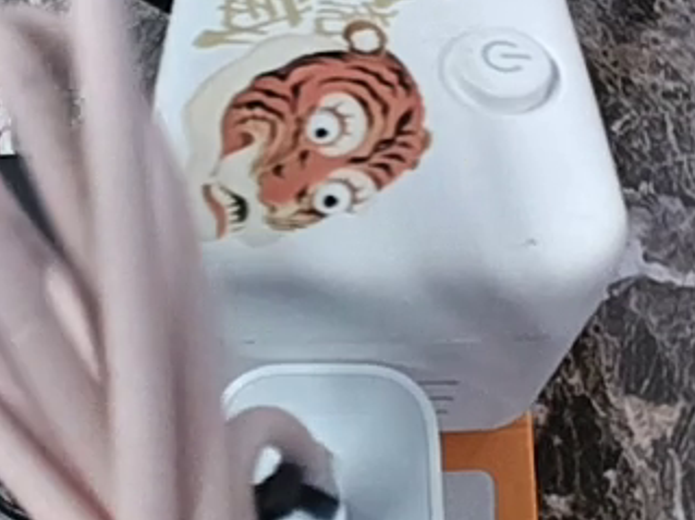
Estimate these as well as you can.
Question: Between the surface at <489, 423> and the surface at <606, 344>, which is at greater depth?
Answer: The surface at <606, 344> sits farther back.

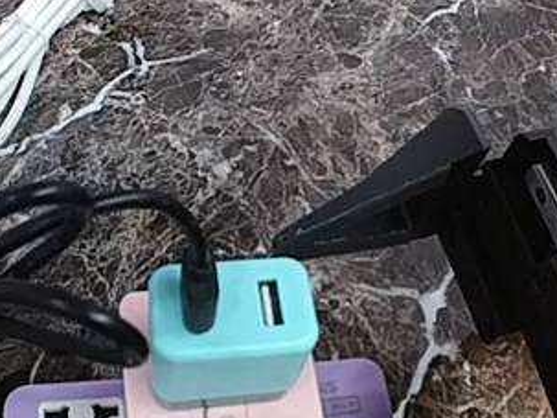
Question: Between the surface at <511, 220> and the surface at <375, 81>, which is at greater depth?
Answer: The surface at <375, 81> sits farther back.

